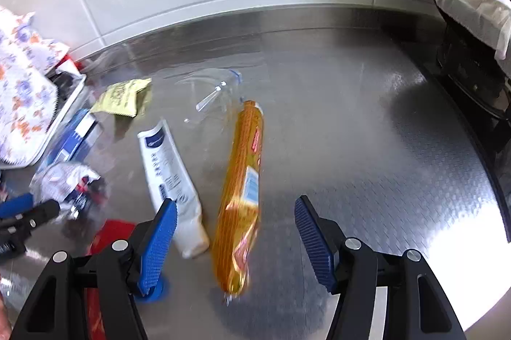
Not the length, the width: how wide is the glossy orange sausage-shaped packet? I'd say 3.0 cm.
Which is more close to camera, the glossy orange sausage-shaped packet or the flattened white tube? The glossy orange sausage-shaped packet is closer.
